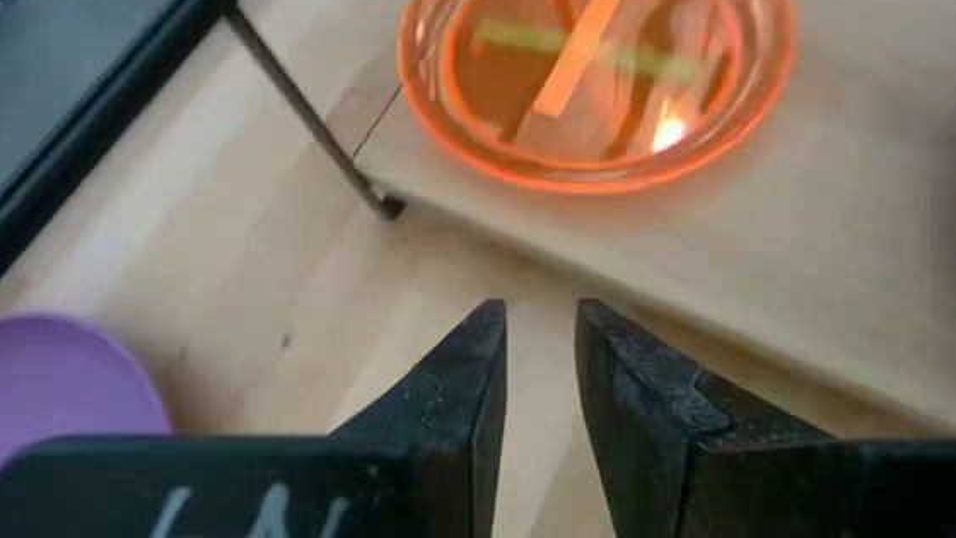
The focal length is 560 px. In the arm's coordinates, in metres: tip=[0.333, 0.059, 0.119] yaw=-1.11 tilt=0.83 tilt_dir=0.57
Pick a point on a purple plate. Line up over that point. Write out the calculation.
Purple plate: at (43, 381)
Going straight down, the gripper lands at: (559, 429)
Error right in the image ~ -0.237 m
Error up in the image ~ 0.024 m
Image right, in the arm's axes = (cos(yaw), sin(yaw)) = (cos(-1.11), sin(-1.11)) = (0.445, -0.896)
Image up, in the arm's axes = (-sin(yaw), cos(yaw)) = (0.896, 0.445)
Move = error right * image right + error up * image up = -0.237 * (0.445, -0.896) + 0.024 * (0.896, 0.445) = (-0.084, 0.223) m
Target = tip + move = (0.333, 0.059) + (-0.084, 0.223) = (0.249, 0.282) m
Distance to move = sqrt((-0.084)**2 + 0.223**2) = 0.238 m
Lined up before the move (within 0.02 m)? 0.238 >= 0.02, so no
